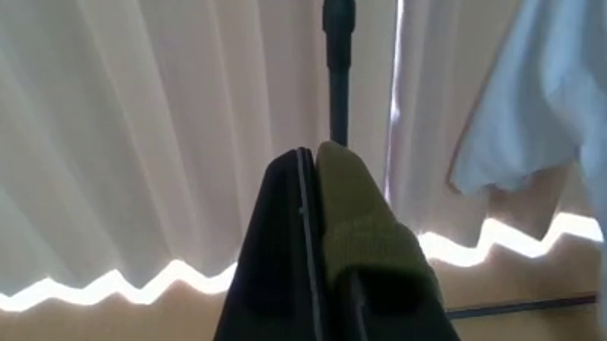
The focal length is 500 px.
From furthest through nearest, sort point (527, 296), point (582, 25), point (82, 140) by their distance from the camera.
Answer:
point (527, 296), point (82, 140), point (582, 25)

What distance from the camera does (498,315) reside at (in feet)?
3.600

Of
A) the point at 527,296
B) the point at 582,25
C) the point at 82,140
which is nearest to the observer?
the point at 582,25

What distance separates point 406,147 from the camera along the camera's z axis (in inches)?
34.05

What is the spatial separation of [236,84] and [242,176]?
7.60 inches

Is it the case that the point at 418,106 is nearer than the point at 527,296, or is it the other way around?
the point at 418,106

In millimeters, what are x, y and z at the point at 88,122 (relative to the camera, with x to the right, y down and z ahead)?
(-342, -77, 776)

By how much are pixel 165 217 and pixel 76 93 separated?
0.302 meters

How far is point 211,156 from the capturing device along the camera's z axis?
2.788 ft

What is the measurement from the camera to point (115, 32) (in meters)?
0.671

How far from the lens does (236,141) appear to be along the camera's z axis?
0.823m

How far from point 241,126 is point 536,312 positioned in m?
0.774

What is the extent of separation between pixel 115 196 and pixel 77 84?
24.9cm

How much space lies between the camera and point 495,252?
1199 mm

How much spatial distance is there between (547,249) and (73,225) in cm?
104.4

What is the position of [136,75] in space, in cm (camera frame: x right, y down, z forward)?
(-24.4, -14.0, 72.1)

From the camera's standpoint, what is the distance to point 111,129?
78.7 centimetres

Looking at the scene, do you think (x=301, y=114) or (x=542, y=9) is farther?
(x=301, y=114)

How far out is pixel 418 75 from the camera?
0.767 metres

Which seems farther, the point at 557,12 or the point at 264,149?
the point at 264,149

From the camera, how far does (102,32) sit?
2.184ft

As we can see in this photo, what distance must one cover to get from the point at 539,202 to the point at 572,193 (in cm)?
6.4

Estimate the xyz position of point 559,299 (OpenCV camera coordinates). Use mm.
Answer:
(560, 283, 1108)
